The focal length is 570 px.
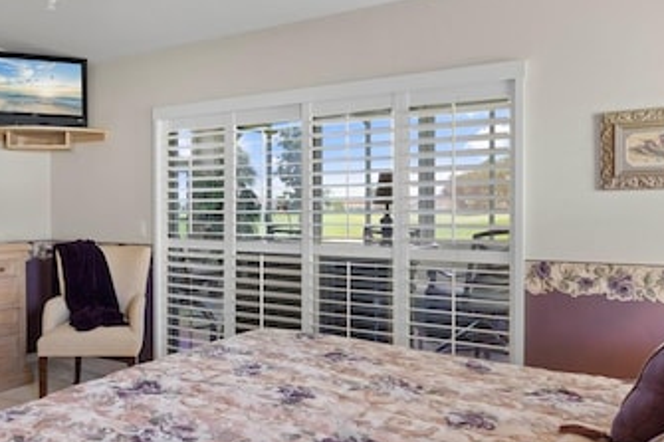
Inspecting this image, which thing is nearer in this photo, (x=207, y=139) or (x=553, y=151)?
(x=553, y=151)

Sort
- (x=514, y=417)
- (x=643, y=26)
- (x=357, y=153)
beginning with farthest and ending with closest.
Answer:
(x=357, y=153), (x=643, y=26), (x=514, y=417)

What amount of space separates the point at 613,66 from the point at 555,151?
1.46 ft

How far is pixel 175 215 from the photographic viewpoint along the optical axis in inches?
159

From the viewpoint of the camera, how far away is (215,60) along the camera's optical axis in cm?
385

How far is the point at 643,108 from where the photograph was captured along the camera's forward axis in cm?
281

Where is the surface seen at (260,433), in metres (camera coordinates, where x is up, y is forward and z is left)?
(-0.55, 1.46, 0.19)

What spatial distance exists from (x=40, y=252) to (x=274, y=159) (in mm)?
2196

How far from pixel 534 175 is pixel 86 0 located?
2.81 m

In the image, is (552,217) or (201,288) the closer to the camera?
(552,217)

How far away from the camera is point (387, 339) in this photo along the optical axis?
133 inches

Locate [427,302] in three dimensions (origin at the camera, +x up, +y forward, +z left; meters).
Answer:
(-0.46, 3.29, -0.50)

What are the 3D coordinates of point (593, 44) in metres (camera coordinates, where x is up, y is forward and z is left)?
(0.83, 2.90, -1.20)

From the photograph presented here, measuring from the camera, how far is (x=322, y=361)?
7.19 ft

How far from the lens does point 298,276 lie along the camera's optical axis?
143 inches

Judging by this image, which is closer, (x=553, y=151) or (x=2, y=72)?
(x=553, y=151)

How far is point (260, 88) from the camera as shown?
12.2 feet

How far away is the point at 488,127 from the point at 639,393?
1810mm

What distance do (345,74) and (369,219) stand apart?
882mm

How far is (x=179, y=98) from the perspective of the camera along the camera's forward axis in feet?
13.0

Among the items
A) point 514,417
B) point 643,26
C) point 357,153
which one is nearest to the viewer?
point 514,417

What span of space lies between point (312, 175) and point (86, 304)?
175cm

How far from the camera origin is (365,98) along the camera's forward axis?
341cm
